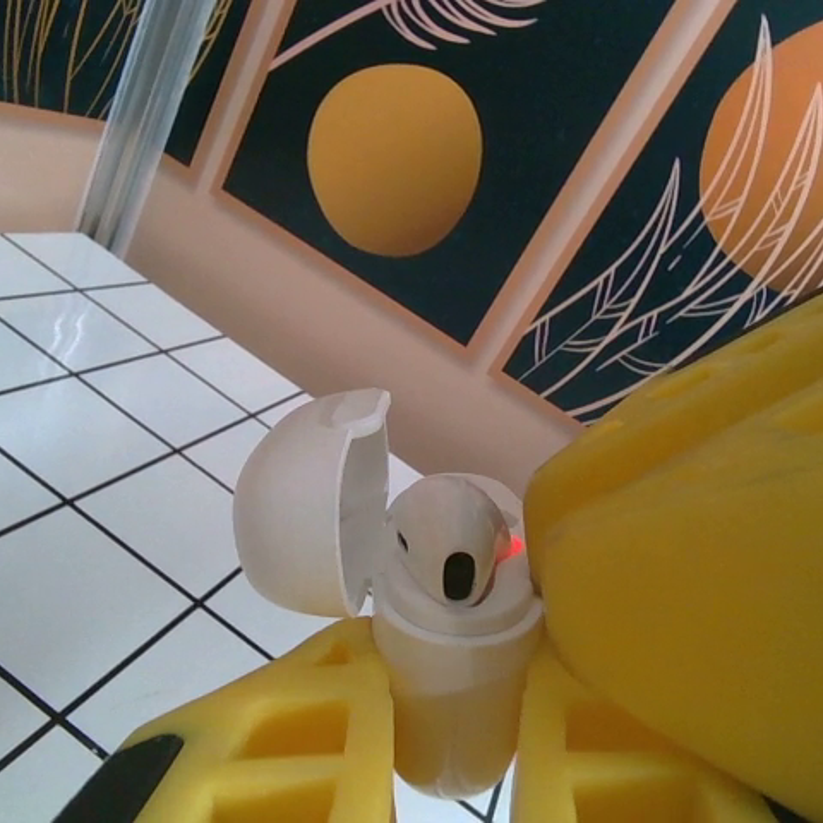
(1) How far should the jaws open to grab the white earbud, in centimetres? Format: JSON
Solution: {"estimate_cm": 1.4}
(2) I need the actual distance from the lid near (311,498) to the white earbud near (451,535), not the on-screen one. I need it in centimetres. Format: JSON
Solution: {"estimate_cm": 1.6}
